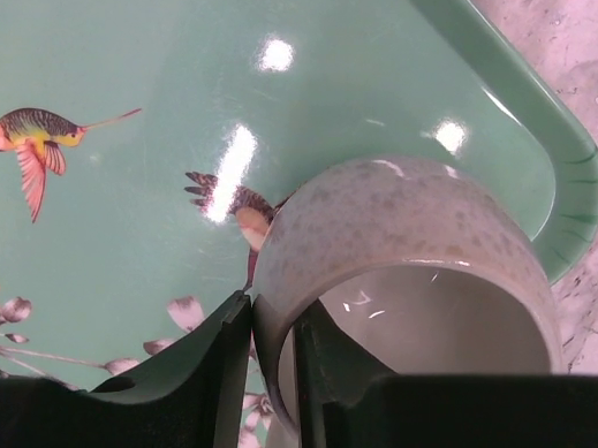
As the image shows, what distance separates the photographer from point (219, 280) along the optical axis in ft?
0.69

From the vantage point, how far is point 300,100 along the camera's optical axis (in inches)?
6.98

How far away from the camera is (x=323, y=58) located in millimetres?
171

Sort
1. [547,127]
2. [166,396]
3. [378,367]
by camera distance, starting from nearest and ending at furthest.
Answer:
[166,396]
[378,367]
[547,127]

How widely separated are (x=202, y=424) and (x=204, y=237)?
144 mm

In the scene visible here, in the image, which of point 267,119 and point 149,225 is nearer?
point 267,119

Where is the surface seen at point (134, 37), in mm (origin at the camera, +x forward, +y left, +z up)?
(171, 62, 70)

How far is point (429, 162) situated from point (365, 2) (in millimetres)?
66

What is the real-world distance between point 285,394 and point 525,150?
13.2 cm

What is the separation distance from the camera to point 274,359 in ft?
0.42

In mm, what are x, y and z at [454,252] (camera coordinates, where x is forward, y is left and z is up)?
(108, -37, -7)

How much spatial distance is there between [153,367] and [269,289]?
0.182 feet

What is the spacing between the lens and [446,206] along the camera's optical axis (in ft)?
0.40

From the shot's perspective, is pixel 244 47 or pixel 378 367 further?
pixel 244 47

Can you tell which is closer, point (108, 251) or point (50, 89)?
point (50, 89)

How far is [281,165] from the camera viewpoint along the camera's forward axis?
0.19m

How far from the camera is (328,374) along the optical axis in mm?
78

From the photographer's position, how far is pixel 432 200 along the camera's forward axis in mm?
122

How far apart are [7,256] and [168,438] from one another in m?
0.20

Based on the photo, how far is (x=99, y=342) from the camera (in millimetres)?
228

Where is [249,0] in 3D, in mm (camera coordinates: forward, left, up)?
(165, 18, 80)

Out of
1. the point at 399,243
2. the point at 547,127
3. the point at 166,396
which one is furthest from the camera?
the point at 547,127

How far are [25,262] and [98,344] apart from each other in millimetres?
55
